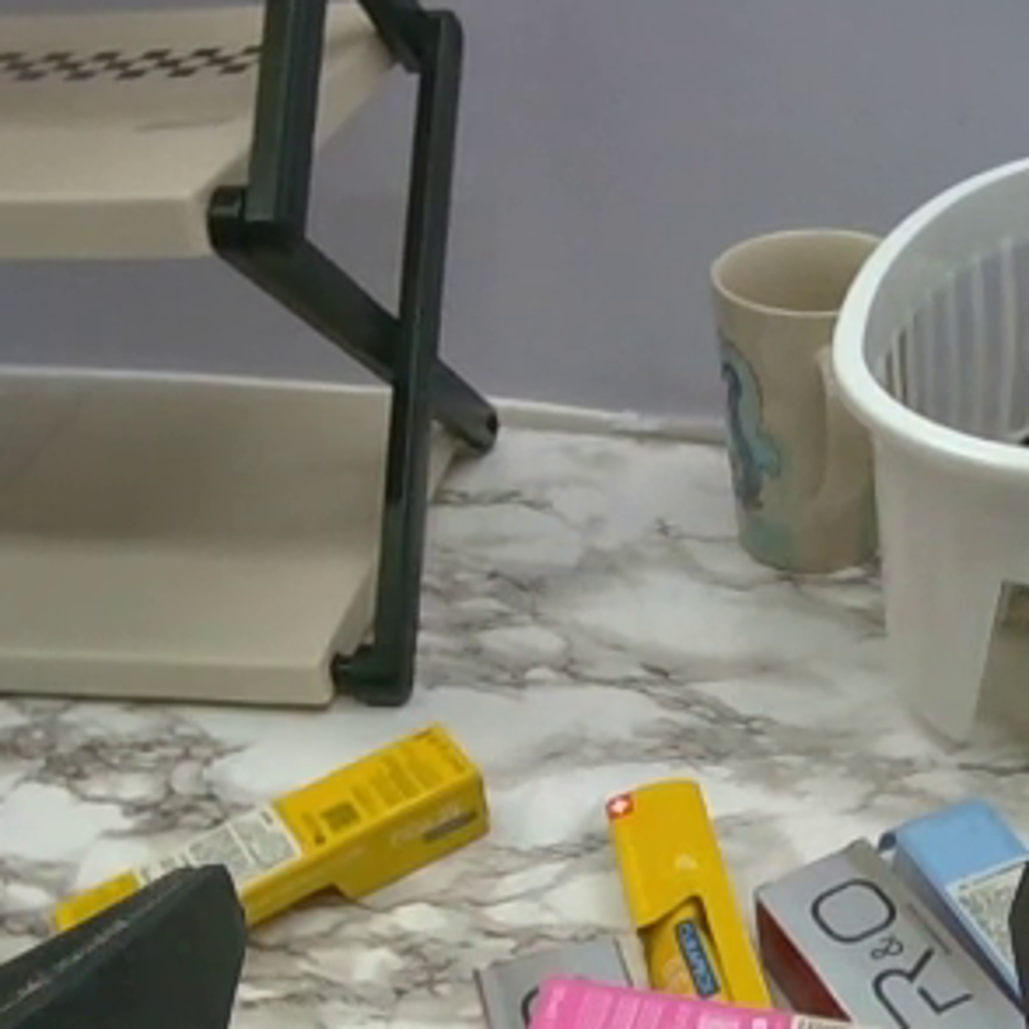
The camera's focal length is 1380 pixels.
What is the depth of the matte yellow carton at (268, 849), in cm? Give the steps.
True size: about 3.8 cm
Edges: (252, 813), (293, 902)
Size in pixels = sqrt((293 - 252)^2 + (902 - 813)^2) = 98 px
Distance from the camera = focal length * true size / size in pixels = 1380 * 3.8 / 98 = 53.5 cm
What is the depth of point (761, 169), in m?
0.712
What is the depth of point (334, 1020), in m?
0.489
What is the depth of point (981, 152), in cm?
68.3
